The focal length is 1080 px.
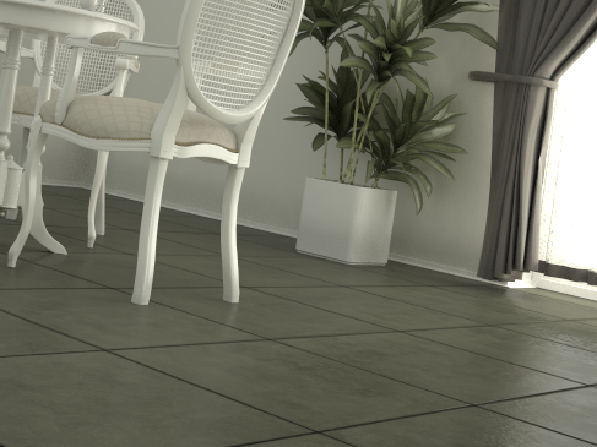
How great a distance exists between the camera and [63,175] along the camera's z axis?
6.84 metres

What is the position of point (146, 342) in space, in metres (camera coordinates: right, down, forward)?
(-0.36, 0.28, 2.58)

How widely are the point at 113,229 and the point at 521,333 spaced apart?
1.91 metres

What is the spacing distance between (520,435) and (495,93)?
2935mm

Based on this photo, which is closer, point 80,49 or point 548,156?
point 80,49

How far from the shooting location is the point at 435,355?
121 inches

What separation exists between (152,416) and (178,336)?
29.7 inches

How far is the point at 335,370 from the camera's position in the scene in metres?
2.64

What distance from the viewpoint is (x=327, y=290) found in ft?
13.1

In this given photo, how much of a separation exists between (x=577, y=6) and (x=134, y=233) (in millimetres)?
2154

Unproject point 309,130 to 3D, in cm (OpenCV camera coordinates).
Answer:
(6, -50, 588)

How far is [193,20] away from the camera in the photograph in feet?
9.69

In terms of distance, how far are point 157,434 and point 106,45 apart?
59.5 inches

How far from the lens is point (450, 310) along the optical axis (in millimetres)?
4039

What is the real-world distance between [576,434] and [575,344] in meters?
1.33

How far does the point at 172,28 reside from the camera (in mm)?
6543

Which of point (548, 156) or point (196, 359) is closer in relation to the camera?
point (196, 359)

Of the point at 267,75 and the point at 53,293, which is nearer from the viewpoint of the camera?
the point at 53,293

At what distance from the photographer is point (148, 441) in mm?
1816

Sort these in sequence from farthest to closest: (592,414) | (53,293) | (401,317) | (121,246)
(121,246), (401,317), (53,293), (592,414)

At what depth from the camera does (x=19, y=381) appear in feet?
6.66

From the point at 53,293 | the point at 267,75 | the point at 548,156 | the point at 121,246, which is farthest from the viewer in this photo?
the point at 548,156

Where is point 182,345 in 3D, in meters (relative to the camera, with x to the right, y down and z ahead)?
(-0.28, 0.29, 2.61)
